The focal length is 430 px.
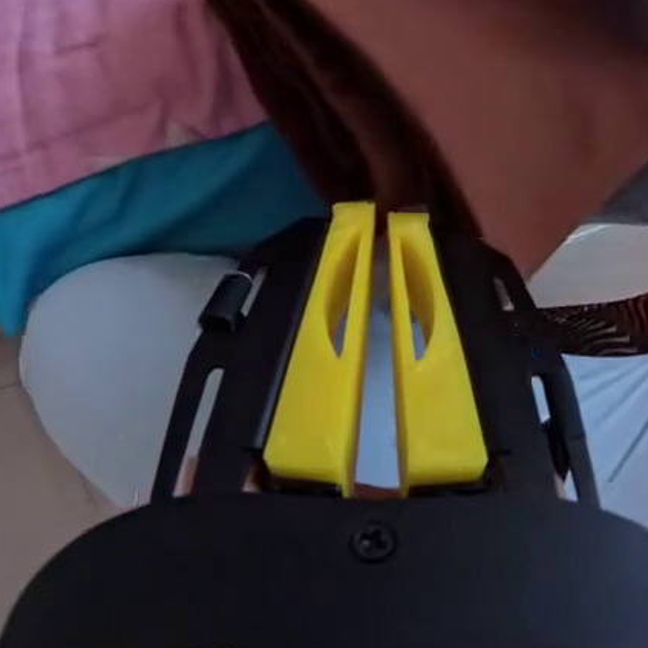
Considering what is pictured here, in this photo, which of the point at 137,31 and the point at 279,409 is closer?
the point at 279,409

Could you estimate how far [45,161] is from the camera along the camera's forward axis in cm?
22.0

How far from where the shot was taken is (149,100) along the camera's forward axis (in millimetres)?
222

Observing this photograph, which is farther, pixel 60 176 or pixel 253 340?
pixel 60 176

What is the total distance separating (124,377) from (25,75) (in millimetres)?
190

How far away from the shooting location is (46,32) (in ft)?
0.658

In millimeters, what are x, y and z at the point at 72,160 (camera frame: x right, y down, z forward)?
(-153, -86, 224)

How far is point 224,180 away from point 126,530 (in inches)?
9.02

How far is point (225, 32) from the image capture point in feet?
0.719

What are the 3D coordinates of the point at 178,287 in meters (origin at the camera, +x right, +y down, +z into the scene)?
(-0.091, -0.020, 0.265)

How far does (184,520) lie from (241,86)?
0.240 metres

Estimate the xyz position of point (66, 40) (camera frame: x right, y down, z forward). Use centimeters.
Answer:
(-16.8, -15.8, 20.3)

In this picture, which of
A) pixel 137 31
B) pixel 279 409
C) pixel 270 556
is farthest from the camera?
pixel 137 31

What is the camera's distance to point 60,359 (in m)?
0.245

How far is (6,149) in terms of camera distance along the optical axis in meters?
0.212

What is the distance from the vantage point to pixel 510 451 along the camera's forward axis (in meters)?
0.067

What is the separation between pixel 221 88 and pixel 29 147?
0.125m

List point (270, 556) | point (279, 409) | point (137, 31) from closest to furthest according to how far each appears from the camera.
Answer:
point (270, 556), point (279, 409), point (137, 31)

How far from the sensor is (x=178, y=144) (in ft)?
0.766

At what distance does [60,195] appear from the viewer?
23.2 cm

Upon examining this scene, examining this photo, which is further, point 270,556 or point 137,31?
point 137,31

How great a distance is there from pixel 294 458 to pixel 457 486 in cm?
2.6

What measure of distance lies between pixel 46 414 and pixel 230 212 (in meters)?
0.176
